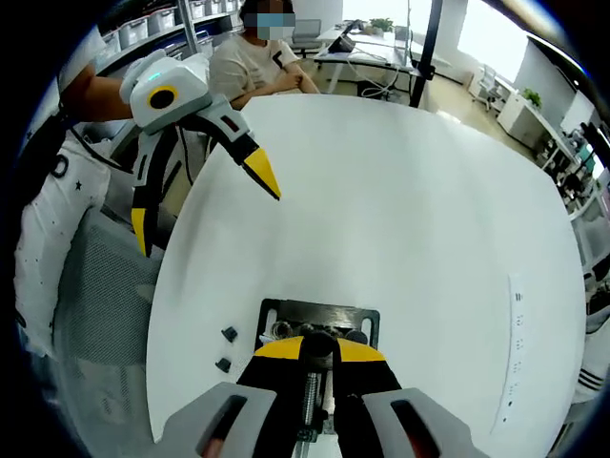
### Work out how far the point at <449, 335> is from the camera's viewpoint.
20.1cm.

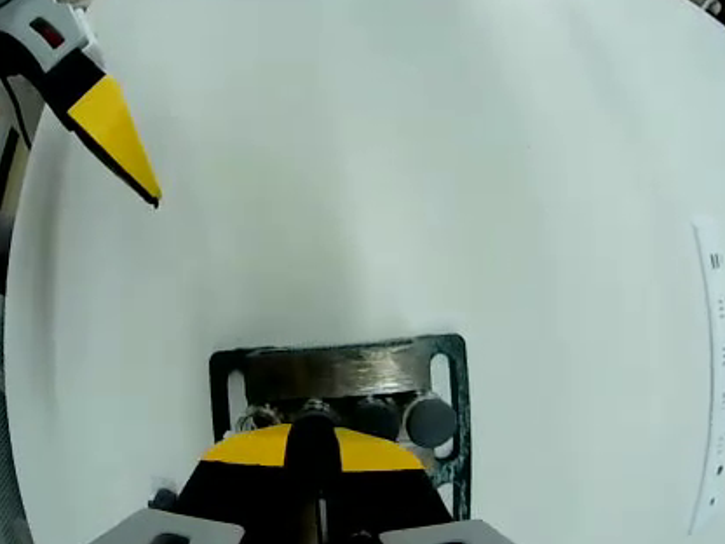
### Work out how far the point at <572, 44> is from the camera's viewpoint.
26.4cm.

